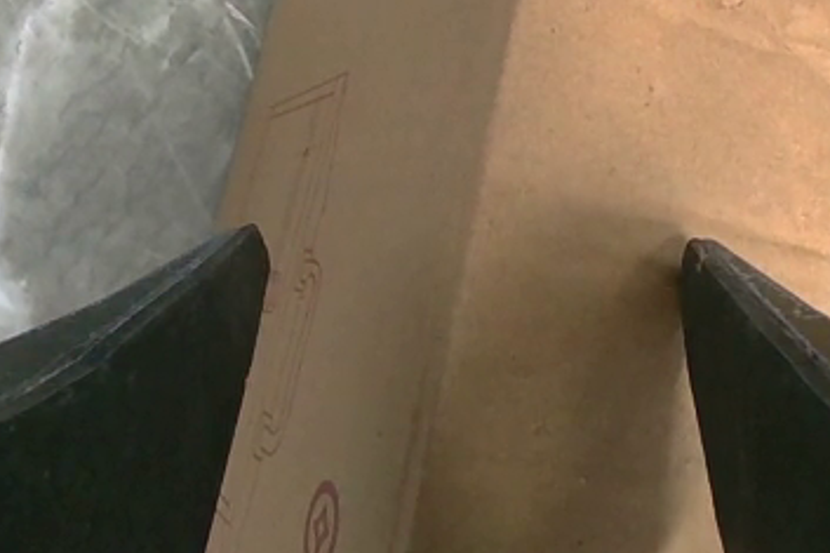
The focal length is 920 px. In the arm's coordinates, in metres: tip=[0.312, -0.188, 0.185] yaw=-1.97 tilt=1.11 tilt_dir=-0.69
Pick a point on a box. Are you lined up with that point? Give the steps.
Box: pixel (598, 17)
Where the gripper would land if lowered straight down: (468, 256)
Gap right in the picture ~ 0.014 m
Gap up in the picture ~ 0.039 m
Picture right, in the arm's axes = (cos(yaw), sin(yaw)) = (cos(-1.97), sin(-1.97)) = (-0.389, -0.921)
Picture up, in the arm's axes = (-sin(yaw), cos(yaw)) = (0.921, -0.389)
Move = gap right * picture right + gap up * picture up = 0.014 * (-0.389, -0.921) + 0.039 * (0.921, -0.389) = (0.030, -0.028) m
Goal = tip + move = (0.312, -0.188) + (0.030, -0.028) = (0.342, -0.216) m
Length of the move = sqrt(0.030**2 + (-0.028)**2) = 0.041 m
Lined up (within 0.02 m)? 0.041 >= 0.02, so no
